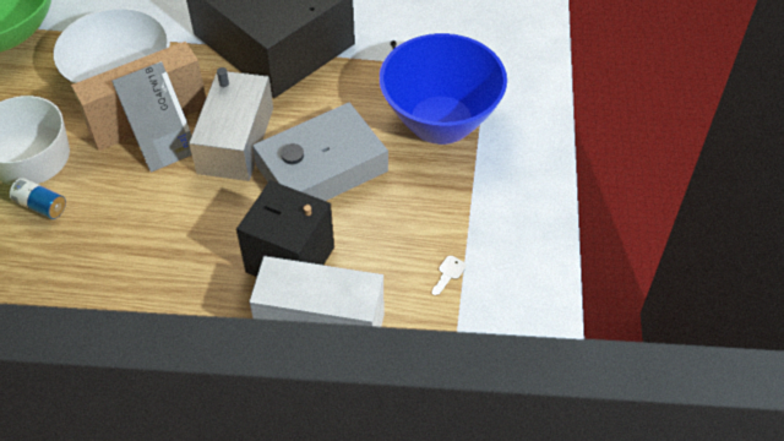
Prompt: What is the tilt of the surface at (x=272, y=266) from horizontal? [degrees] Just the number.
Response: 0

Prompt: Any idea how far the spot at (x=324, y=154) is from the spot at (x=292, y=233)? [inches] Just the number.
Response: 5

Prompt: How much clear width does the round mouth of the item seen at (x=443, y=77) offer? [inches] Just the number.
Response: 5

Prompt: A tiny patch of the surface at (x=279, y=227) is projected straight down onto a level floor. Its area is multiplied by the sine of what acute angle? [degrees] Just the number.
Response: 90

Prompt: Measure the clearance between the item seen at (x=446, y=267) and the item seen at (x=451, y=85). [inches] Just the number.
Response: 5

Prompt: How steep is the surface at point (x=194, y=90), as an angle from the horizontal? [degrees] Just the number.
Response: 90

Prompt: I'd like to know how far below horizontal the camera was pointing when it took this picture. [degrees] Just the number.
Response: 54

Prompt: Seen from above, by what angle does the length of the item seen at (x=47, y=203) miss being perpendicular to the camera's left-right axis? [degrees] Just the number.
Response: 62

